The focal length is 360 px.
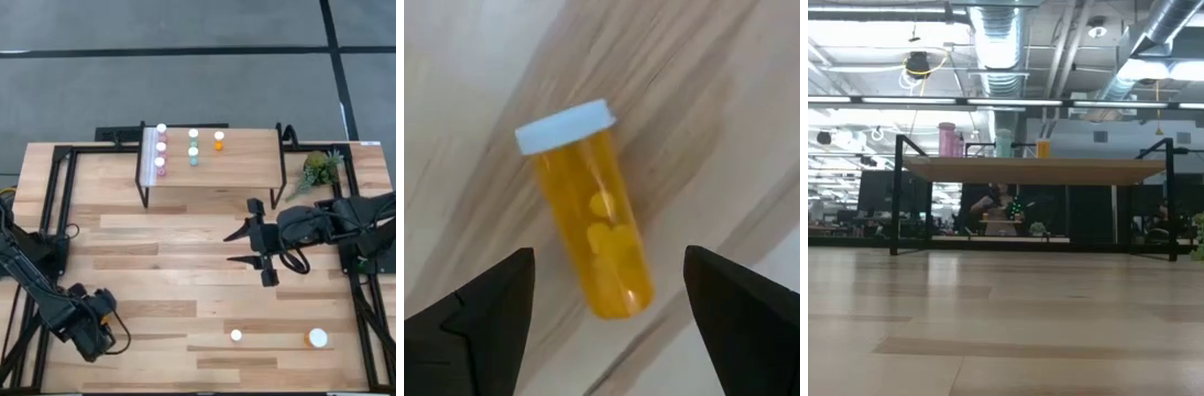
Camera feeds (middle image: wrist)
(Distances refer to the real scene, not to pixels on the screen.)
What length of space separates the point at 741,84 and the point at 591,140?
52 millimetres

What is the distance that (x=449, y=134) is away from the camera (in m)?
0.113

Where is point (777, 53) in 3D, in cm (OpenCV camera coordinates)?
(5.3, -4.4, 11.2)

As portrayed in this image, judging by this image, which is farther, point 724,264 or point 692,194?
point 692,194

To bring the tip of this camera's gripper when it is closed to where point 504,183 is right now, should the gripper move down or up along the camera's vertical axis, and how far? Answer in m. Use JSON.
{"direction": "up", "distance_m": 0.025}

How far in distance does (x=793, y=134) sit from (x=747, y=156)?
0.016m

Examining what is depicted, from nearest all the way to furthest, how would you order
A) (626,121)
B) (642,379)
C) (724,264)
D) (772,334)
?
1. (772,334)
2. (724,264)
3. (626,121)
4. (642,379)

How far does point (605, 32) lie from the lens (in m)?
0.108

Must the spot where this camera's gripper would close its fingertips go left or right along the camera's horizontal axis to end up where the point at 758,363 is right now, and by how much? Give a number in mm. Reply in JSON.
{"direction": "right", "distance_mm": 29}

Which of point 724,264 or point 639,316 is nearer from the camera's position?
point 724,264

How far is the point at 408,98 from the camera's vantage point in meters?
0.110

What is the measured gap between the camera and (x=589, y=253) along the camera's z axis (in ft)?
0.353

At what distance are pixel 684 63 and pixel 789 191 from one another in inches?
2.21

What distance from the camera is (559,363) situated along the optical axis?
13.8cm

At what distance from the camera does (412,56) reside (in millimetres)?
107

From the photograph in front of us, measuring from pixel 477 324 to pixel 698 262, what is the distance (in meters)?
0.060

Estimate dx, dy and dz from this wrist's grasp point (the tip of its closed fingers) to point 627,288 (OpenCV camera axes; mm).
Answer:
(6, 8, 1)

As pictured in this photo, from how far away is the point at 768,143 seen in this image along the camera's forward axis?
0.119 m

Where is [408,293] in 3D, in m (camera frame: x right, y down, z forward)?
(-0.072, 0.036, 0.127)

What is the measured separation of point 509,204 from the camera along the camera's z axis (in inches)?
4.75

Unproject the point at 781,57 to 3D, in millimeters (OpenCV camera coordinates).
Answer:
(55, -43, 113)

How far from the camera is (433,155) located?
0.377 feet

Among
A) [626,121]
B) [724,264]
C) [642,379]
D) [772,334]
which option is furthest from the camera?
[642,379]

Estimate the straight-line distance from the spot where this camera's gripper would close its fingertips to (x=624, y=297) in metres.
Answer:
0.012

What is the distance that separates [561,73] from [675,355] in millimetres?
112

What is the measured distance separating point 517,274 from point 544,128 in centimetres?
3.9

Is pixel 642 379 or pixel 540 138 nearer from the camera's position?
pixel 540 138
